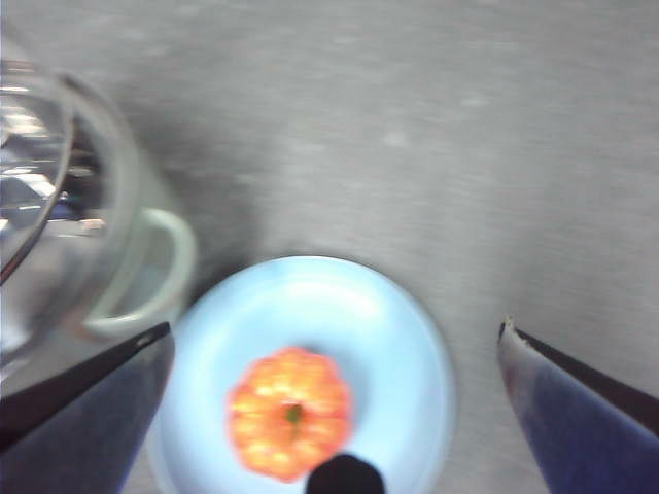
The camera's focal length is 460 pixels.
- Which of right or left would make the claim 'the lid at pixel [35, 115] isn't on the gripper's ___' the truth, judging by the camera view? Return JSON.
- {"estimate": "right"}
- With the camera held level facing south, which way from centre lies the lid, west or east? Return JSON.
- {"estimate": "east"}
